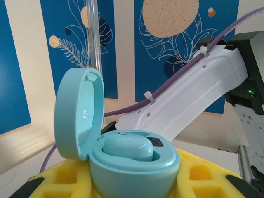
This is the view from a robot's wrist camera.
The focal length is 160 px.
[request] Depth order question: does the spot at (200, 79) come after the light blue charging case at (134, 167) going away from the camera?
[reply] yep
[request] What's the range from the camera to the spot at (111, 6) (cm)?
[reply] Approximately 79.9 centimetres.
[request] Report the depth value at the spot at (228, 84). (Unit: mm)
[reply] Approximately 205 millimetres.
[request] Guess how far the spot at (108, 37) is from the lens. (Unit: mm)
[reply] I'd estimate 853 millimetres.
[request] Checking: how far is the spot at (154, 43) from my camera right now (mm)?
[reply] It's about 745 millimetres away.
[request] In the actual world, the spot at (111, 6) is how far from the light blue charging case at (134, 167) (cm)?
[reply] About 89.0 centimetres, straight-line.
